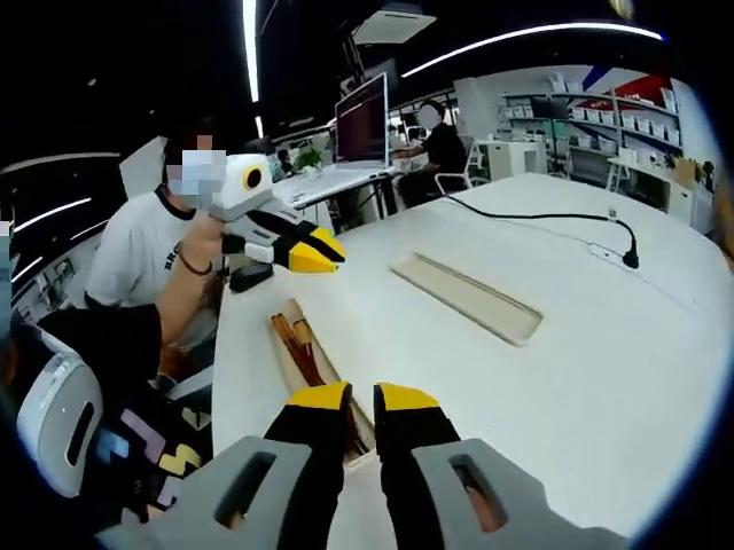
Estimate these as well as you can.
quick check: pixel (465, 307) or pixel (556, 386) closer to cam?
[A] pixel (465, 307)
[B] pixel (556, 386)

B

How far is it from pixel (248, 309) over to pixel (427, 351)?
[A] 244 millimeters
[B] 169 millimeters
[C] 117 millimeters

A

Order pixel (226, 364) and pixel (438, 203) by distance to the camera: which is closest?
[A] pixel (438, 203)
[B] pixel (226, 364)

B

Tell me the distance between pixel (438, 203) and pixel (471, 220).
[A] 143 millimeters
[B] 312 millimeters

A

